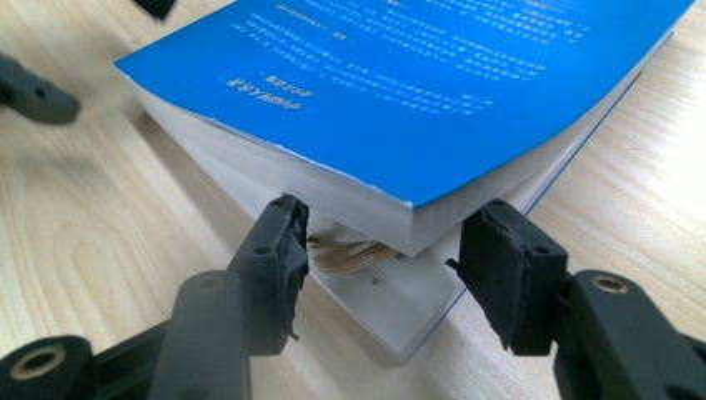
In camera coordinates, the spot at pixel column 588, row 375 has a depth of 2.5 in.
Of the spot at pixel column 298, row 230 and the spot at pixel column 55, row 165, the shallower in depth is the spot at pixel column 298, row 230.
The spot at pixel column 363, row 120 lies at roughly 3.7 in from the camera.
